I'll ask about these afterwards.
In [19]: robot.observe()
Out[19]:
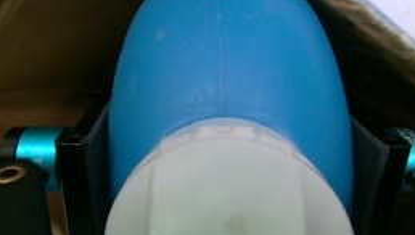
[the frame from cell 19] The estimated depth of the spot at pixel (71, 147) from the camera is eight centimetres.
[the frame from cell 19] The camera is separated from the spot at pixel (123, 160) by eight centimetres.
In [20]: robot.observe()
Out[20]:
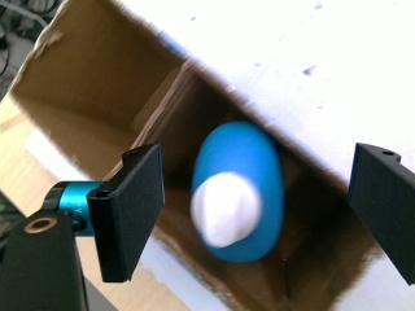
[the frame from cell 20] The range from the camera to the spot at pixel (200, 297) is thirty-three centimetres.
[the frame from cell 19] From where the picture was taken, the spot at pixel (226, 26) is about eight centimetres away.
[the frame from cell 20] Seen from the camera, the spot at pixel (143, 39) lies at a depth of twenty-seven centimetres.
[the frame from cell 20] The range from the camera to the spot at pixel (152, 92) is thirty-five centimetres.
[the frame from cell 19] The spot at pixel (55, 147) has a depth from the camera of eight centimetres.
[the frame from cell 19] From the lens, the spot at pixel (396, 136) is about nine centimetres away.
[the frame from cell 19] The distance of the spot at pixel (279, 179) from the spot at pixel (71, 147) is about five centimetres.
